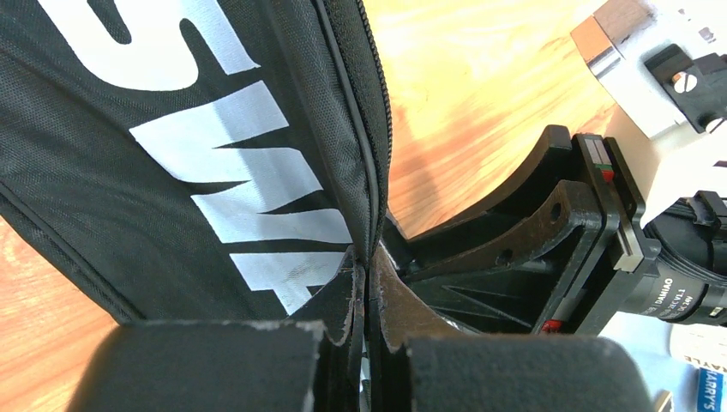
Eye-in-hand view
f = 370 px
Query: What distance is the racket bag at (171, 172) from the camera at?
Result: It's 16.2cm away.
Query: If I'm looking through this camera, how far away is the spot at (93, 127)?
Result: Somewhere near 14.4cm.
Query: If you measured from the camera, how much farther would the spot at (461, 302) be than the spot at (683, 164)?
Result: 7.5cm farther.
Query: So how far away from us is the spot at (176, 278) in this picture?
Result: 16.8cm from the camera.
